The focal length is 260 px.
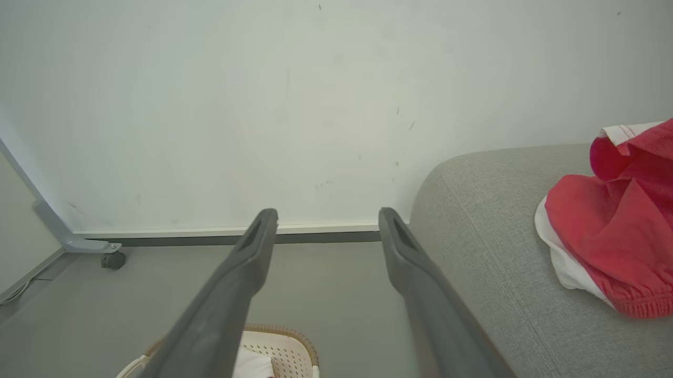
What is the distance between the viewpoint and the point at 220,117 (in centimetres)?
59.0

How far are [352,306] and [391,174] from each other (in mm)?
331

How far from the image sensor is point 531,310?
221 millimetres

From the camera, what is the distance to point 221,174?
675 millimetres

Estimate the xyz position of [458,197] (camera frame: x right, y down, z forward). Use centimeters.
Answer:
(17.7, -1.4, 37.1)

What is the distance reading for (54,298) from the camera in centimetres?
69.9

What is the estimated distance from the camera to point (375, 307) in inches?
22.78

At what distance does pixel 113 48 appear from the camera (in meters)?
0.522

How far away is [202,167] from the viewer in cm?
66.9

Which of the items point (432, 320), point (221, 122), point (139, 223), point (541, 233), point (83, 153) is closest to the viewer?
point (432, 320)

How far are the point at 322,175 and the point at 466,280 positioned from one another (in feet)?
1.421

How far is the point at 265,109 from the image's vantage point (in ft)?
1.874

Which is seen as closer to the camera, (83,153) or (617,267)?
(617,267)

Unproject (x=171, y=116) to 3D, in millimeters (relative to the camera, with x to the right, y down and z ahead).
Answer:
(-396, -217, 600)

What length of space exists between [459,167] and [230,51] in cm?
49.8

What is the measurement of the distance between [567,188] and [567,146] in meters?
0.203

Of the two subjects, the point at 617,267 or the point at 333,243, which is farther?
the point at 333,243

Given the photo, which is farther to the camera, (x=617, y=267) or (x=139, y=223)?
(x=139, y=223)

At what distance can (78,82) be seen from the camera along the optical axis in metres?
0.567

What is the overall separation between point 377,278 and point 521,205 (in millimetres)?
405

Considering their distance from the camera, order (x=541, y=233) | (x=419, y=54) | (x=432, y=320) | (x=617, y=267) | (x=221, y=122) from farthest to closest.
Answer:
(x=221, y=122)
(x=419, y=54)
(x=541, y=233)
(x=617, y=267)
(x=432, y=320)

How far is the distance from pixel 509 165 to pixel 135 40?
0.750m

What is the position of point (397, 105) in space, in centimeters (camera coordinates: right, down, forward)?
(12.8, -21.7, 54.2)
